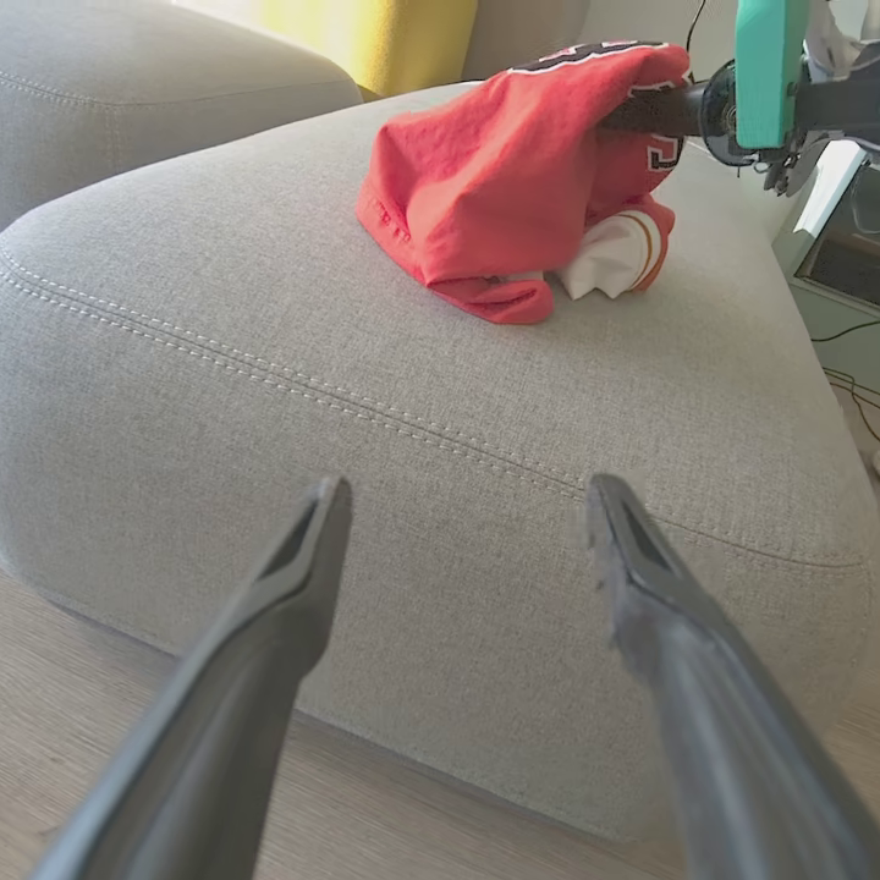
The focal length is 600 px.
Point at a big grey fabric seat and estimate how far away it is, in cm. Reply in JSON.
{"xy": [391, 489], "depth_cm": 28.0}
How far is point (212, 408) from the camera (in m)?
0.291
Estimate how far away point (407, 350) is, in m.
0.301
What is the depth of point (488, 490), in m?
0.277
